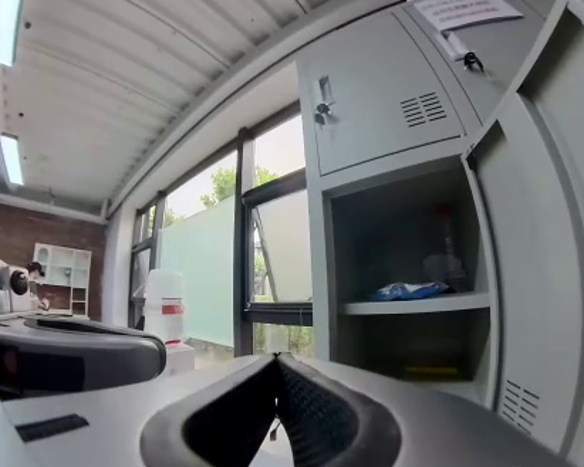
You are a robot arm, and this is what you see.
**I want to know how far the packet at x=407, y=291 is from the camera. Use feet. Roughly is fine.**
1

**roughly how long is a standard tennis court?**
a standard tennis court is about 23.8 metres long.

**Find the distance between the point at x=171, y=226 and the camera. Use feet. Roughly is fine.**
8

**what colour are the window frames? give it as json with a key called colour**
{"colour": "black"}

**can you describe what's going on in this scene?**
a gripper is facing a metal locker with one door hanging open and a few things on its shelves. to the left there's a row of dark-framed windows with greenery outside, and a big water bottle stands near them. further back there's a brick wall with a white shelf unit against it.

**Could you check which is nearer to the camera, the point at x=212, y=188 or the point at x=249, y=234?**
point at x=249, y=234

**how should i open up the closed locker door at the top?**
turn the key, then pull gently

